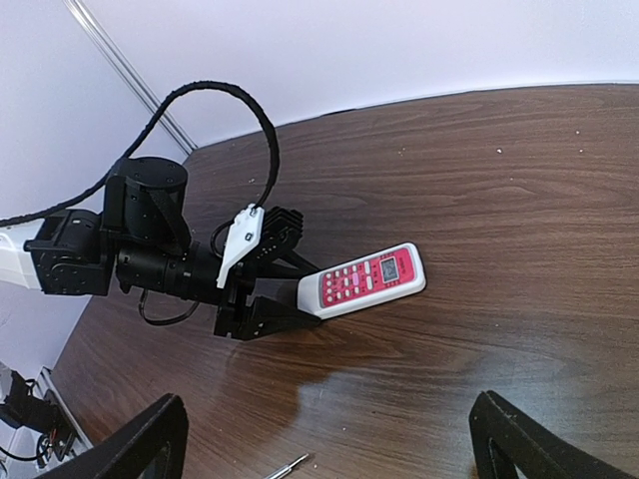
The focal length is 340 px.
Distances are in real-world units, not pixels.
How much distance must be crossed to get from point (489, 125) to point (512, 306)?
27.3cm

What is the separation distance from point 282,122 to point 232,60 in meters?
0.181

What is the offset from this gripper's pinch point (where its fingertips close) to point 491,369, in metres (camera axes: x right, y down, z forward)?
(0.132, 0.051, 0.141)

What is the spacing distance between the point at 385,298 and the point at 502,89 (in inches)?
15.44

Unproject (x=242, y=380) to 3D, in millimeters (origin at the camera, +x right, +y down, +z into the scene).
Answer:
(-88, 154, 335)

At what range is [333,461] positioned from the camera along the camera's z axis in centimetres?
24.1

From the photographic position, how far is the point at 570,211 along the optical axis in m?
0.280

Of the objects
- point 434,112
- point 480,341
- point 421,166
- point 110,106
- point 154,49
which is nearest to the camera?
point 480,341

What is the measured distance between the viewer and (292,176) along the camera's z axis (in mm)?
541

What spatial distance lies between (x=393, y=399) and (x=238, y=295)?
0.164m

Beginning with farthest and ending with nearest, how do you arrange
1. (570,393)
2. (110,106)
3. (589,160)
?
(110,106) → (589,160) → (570,393)

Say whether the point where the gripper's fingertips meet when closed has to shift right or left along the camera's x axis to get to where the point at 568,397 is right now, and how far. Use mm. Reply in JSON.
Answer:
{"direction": "right", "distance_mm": 181}

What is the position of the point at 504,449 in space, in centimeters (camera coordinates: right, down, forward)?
(4.9, 5.8, 7.0)

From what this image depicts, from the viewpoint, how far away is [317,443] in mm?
258

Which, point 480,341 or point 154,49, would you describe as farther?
point 154,49

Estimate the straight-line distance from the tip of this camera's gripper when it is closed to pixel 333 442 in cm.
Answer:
20.1

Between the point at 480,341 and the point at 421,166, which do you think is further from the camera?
the point at 421,166

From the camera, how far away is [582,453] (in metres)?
0.050

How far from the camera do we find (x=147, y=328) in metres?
0.469

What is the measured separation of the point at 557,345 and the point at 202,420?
35.7 cm

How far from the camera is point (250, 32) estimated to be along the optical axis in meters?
0.559

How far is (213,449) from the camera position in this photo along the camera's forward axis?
29.2 cm

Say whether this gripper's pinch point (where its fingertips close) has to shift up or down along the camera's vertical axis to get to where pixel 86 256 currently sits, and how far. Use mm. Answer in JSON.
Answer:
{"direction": "up", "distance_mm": 38}

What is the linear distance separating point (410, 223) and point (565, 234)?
0.555 feet

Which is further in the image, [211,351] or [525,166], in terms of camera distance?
[211,351]

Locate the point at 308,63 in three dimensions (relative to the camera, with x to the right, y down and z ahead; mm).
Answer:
(-31, -328, 581)

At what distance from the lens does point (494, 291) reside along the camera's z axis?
0.274m
